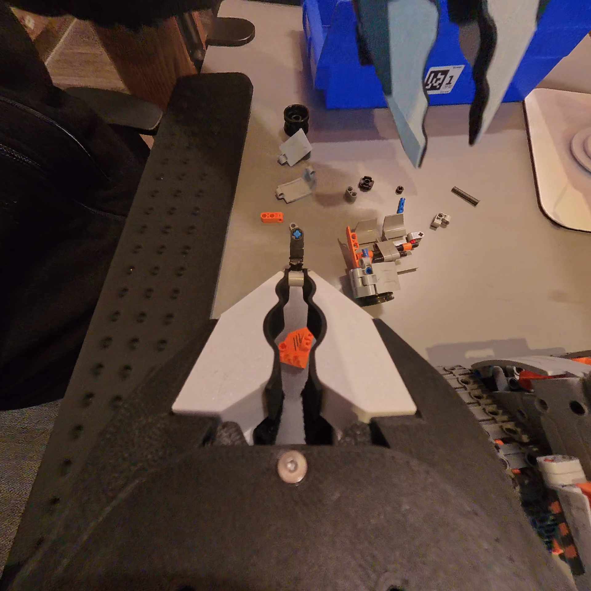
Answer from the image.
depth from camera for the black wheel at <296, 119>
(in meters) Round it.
0.30m
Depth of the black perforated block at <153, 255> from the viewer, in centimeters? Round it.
23cm
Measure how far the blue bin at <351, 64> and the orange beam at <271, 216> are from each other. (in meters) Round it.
0.19m
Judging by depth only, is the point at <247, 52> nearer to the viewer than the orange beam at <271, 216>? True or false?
false
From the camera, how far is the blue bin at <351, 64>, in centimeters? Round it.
27cm
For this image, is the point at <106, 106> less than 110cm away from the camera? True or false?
true
